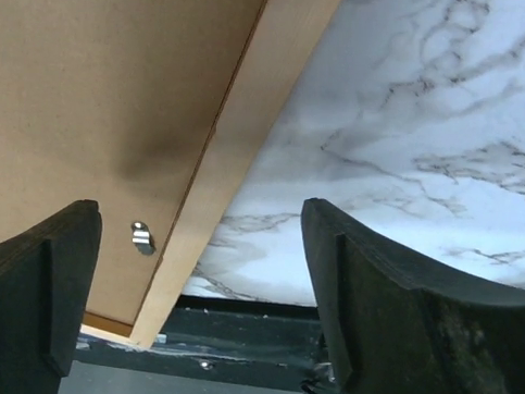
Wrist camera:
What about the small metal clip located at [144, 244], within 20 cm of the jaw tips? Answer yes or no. yes
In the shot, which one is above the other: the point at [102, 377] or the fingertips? the fingertips
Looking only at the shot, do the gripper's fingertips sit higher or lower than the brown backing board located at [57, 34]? lower
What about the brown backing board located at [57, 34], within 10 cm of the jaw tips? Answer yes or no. yes
